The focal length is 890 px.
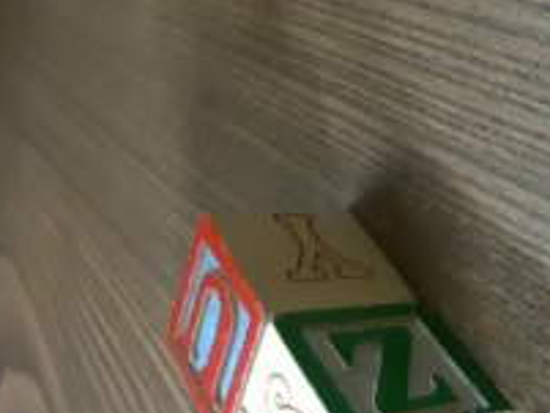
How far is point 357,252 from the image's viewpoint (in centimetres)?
16.1

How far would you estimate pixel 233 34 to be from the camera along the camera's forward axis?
223 millimetres

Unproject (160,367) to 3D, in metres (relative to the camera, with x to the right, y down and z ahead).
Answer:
(-0.029, 0.044, 0.263)

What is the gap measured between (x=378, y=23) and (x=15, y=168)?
11.12 inches

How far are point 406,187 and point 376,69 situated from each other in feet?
0.080

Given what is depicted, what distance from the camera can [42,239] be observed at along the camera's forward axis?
1.227 ft

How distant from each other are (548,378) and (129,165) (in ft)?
0.606

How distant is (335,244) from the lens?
162 millimetres

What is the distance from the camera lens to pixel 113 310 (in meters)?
0.297

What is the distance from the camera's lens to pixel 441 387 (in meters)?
0.134

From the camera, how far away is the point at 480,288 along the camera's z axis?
0.140 metres

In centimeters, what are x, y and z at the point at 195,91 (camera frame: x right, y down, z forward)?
(-1.9, -3.1, 24.3)

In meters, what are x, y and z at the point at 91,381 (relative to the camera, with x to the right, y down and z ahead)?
(-0.057, 0.057, 0.318)

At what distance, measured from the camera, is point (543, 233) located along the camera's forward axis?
12.7cm

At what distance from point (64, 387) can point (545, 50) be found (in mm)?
257

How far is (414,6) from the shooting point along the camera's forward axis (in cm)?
15.6
